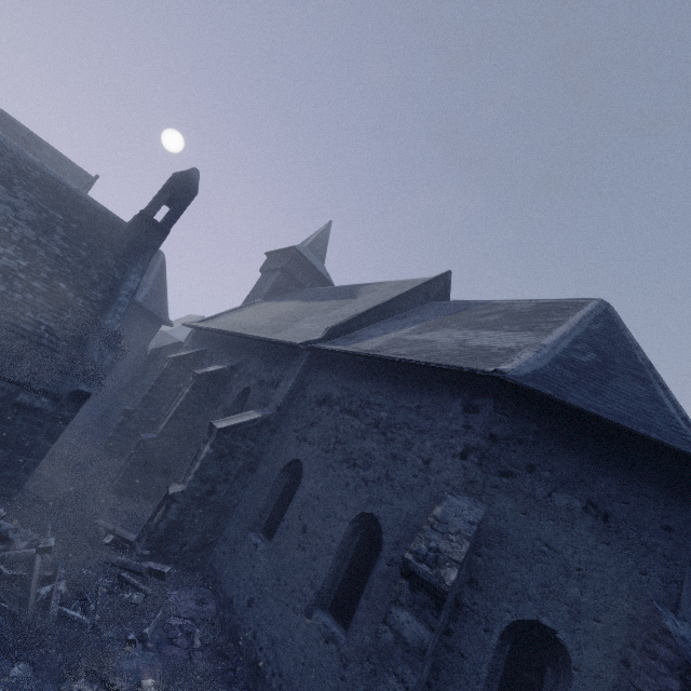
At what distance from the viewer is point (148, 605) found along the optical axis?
7125mm

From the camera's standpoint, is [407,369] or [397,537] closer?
[397,537]

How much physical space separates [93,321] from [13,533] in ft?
20.7

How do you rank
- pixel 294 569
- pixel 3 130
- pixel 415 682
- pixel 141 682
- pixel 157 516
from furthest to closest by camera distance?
pixel 3 130 → pixel 157 516 → pixel 294 569 → pixel 141 682 → pixel 415 682

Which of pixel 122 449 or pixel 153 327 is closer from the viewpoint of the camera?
pixel 122 449

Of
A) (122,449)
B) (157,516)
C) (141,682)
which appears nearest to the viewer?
(141,682)

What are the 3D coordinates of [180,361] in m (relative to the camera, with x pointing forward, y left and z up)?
(16.53, 7.88, -0.75)

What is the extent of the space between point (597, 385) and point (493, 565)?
12.5 feet

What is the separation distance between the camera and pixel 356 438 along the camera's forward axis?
26.4 feet

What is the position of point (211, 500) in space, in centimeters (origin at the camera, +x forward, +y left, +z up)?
(930, 362, -417)

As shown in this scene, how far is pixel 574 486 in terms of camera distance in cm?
572

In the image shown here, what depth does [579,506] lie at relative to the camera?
18.4 feet

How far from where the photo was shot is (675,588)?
5.13 m

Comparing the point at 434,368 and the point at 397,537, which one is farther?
the point at 434,368

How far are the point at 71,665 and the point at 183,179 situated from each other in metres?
16.3

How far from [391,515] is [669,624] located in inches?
161

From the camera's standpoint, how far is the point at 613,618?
5086 mm

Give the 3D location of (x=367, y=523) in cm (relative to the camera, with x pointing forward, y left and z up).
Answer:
(695, -44, -357)

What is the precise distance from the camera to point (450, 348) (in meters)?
8.25

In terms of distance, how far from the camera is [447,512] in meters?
5.53

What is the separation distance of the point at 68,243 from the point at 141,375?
389 inches

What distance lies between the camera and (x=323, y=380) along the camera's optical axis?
10.1 meters

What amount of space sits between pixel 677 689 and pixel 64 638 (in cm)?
911
